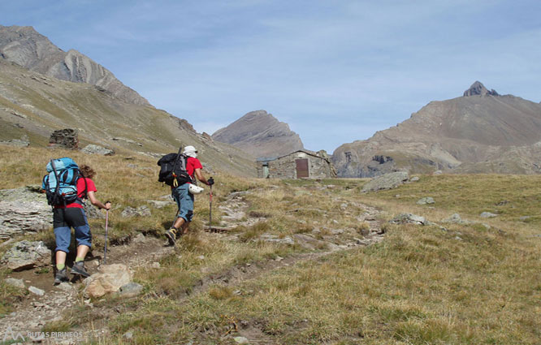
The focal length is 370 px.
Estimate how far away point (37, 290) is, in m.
6.305
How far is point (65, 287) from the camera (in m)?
6.535
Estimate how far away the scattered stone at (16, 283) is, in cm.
630.9
